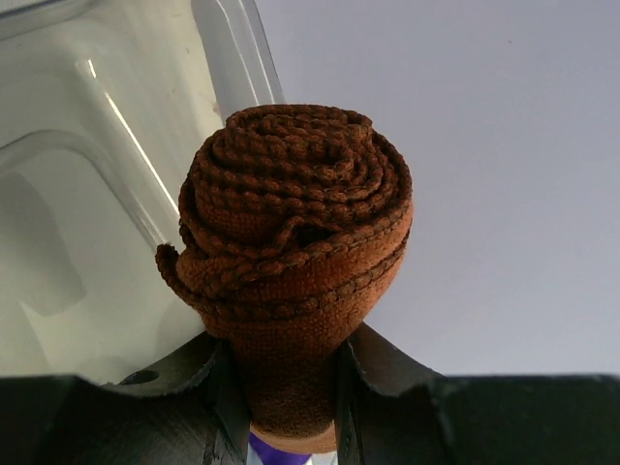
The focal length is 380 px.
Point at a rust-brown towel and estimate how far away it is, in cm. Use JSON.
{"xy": [295, 203], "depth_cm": 8.0}
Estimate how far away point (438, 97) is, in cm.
22.3
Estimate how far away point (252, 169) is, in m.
0.086
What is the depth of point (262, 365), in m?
0.092
